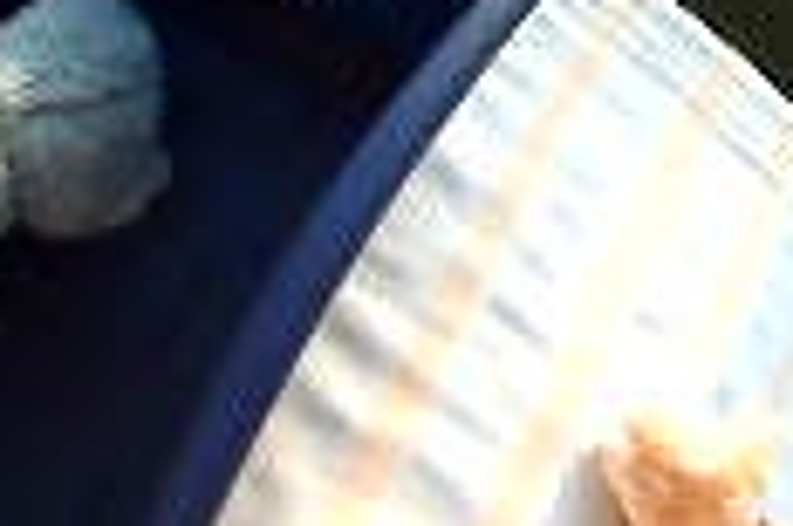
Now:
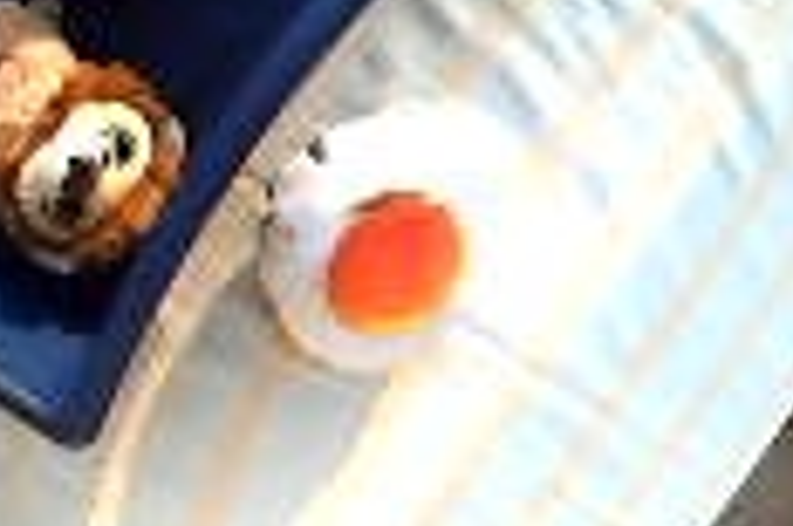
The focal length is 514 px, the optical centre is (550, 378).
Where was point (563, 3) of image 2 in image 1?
[478, 349]
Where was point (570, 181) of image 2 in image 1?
out of view
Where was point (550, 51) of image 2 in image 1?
[469, 417]
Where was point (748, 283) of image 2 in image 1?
out of view
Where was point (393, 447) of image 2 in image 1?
out of view
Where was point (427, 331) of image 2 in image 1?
out of view
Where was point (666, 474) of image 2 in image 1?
out of view
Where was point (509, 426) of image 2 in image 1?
out of view
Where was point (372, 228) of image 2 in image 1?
out of view
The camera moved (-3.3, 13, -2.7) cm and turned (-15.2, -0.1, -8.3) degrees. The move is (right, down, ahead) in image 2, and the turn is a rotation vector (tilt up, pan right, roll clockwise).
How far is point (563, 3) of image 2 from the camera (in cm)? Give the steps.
Match in image 1: (478, 349)
Lens distortion: too large to triangulate
Depth by eye: about 24.1 cm
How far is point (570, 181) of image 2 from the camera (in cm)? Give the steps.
Match in image 1: out of view, so can't triangulate
Depth by eye: about 27.9 cm
